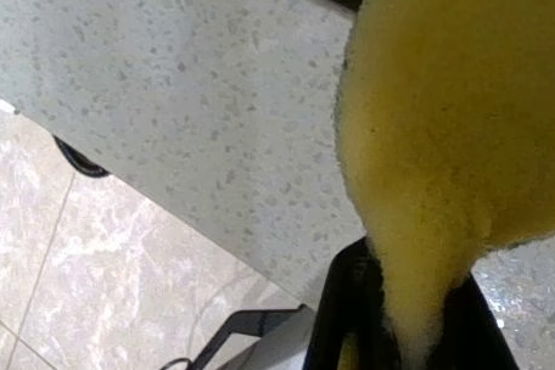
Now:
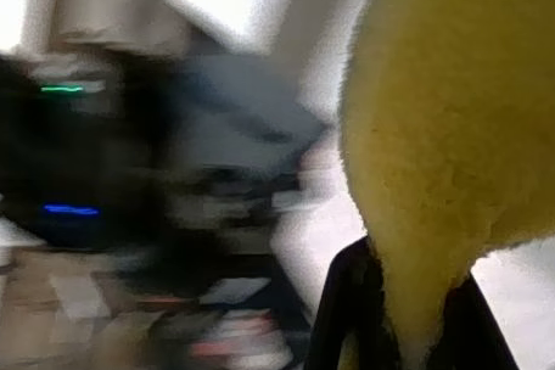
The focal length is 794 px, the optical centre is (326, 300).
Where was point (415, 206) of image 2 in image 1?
moved
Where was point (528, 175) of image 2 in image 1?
on the gripper
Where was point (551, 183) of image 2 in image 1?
on the gripper
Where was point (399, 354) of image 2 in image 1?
on the gripper
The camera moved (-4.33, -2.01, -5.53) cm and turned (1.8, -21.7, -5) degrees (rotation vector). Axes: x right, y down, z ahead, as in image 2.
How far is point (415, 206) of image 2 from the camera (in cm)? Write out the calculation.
Match in image 1: it moved, so can't triangulate
Estimated depth ≈ 9.6 cm
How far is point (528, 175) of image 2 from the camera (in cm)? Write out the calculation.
Match in image 1: it moves with the camera, so can't triangulate
Estimated depth ≈ 10.3 cm
